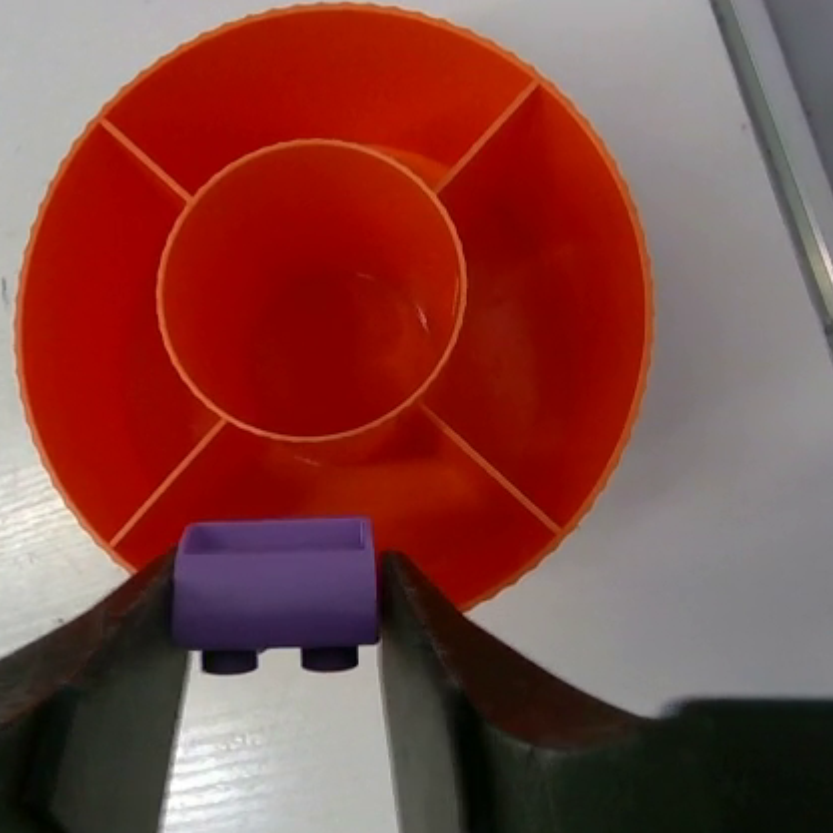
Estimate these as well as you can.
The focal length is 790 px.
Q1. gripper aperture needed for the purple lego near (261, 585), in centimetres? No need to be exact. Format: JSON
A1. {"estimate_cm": 3}

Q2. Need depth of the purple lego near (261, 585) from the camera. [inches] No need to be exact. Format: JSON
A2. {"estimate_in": 5}

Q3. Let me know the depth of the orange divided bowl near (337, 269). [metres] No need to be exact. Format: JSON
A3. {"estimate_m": 0.25}

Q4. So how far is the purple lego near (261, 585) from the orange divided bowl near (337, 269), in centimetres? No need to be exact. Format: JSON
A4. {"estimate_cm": 15}

